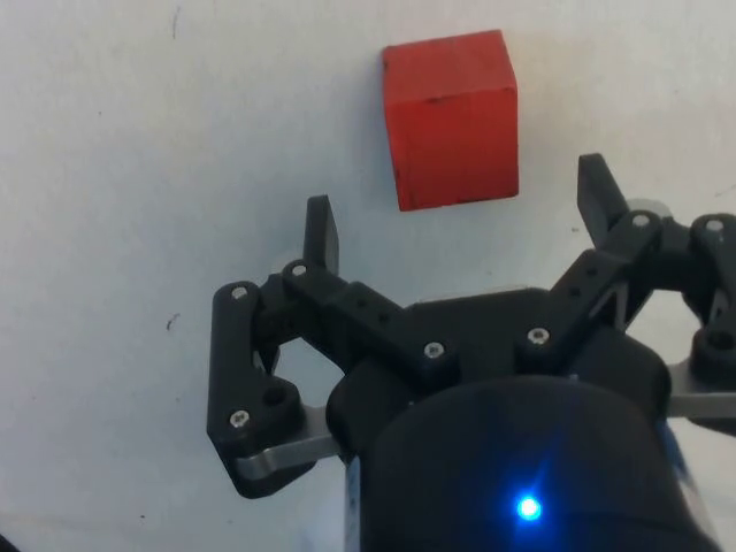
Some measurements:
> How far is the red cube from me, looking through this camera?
approximately 25.6 cm
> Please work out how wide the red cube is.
approximately 4.7 cm
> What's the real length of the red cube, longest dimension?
approximately 6.7 cm
